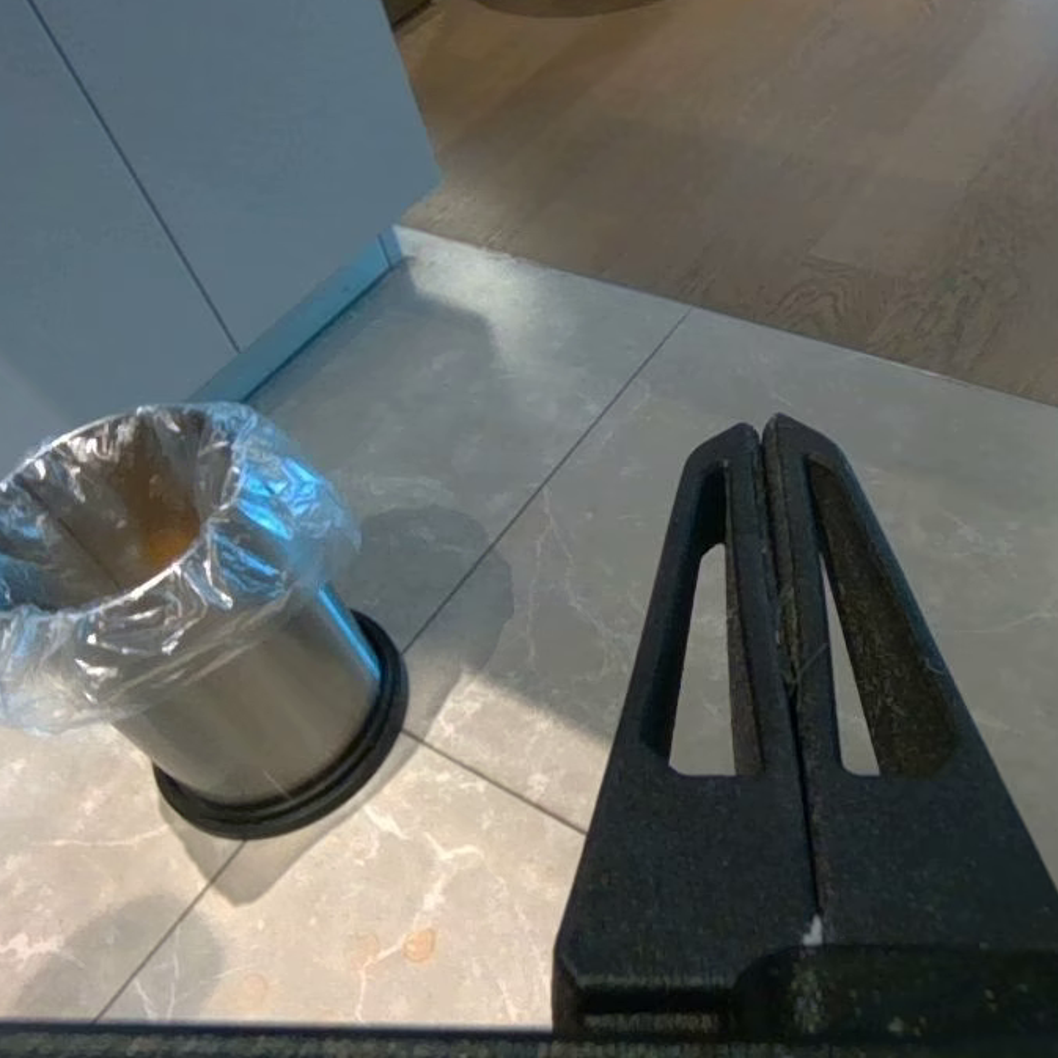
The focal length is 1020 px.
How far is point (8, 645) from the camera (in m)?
0.603
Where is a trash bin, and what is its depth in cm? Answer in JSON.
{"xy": [191, 634], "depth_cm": 62.5}
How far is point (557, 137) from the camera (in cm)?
144.9
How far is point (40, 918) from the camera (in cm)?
79.5
